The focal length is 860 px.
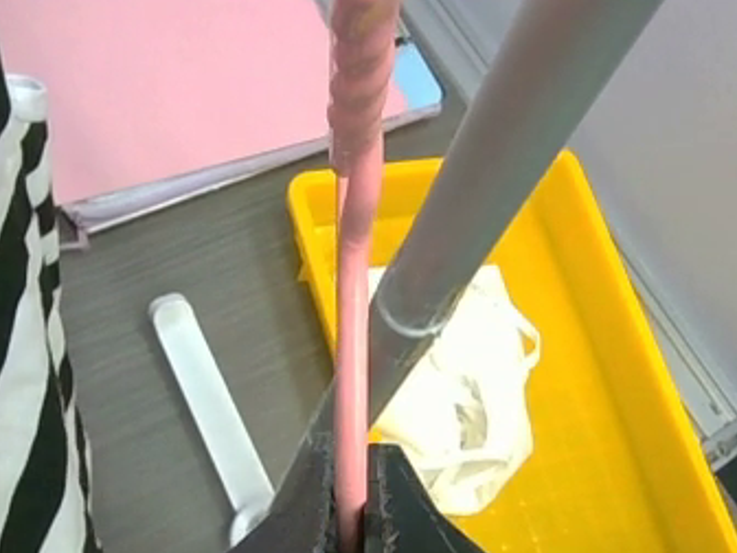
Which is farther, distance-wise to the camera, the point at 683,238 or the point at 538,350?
the point at 683,238

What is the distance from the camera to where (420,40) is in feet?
2.773

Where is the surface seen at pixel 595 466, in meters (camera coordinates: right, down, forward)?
(0.176, 0.148, 0.656)

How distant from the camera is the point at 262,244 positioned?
2.233 feet

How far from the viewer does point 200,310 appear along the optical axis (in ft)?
2.104

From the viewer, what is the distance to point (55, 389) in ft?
0.946

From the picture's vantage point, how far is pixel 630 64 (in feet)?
2.470

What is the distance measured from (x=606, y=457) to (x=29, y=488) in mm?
495

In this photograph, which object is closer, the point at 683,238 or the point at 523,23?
the point at 523,23

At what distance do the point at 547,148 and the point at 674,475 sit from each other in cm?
52.9

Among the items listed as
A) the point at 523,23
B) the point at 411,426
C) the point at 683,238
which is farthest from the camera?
the point at 683,238

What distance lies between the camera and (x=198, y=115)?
2.284 feet

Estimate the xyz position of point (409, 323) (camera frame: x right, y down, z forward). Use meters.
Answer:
(0.011, 0.013, 0.233)

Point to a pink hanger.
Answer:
(363, 91)

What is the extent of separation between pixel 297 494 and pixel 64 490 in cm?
19.5

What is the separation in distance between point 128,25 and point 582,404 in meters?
0.478

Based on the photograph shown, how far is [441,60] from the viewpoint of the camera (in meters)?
0.842

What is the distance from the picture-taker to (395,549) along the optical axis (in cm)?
9.5
